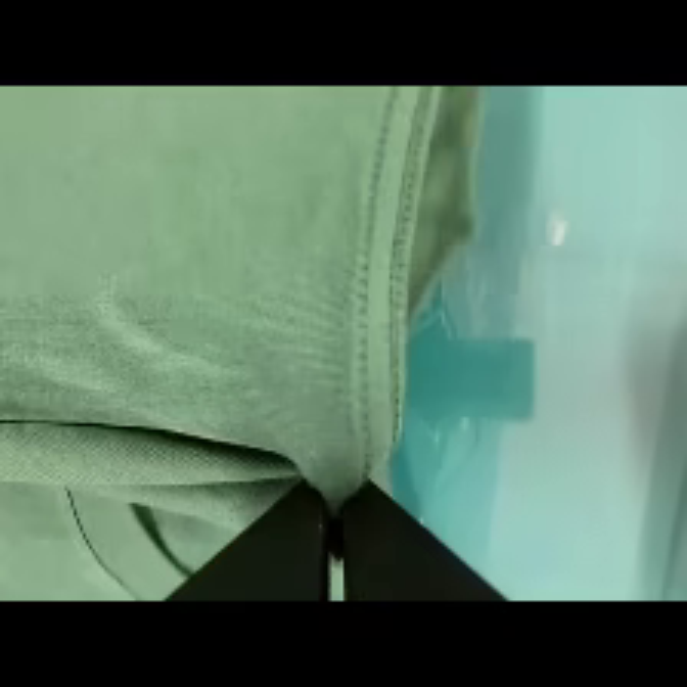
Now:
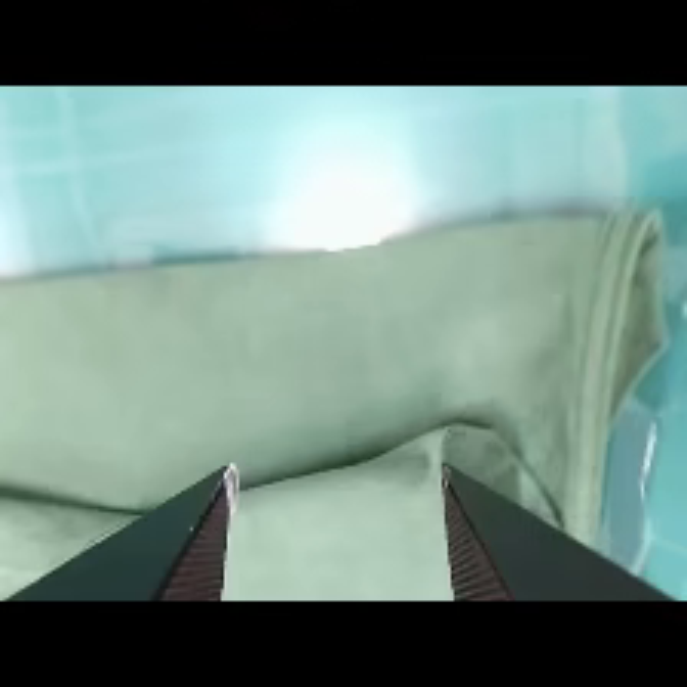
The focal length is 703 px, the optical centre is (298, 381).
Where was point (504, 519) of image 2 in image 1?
on the gripper
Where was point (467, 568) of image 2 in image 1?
on the gripper
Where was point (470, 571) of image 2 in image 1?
on the gripper
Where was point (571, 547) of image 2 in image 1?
on the gripper
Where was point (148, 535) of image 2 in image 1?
on the gripper
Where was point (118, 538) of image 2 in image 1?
on the gripper
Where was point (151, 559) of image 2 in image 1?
on the gripper
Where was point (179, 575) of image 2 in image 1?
on the gripper
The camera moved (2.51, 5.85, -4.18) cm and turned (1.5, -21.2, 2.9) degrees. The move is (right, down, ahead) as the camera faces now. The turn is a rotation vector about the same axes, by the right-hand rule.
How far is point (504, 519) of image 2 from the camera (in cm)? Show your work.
Match in image 1: it moves with the camera, so can't triangulate
Estimated depth ≈ 13.7 cm
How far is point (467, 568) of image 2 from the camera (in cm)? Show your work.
Match in image 1: it moves with the camera, so can't triangulate
Estimated depth ≈ 14.6 cm
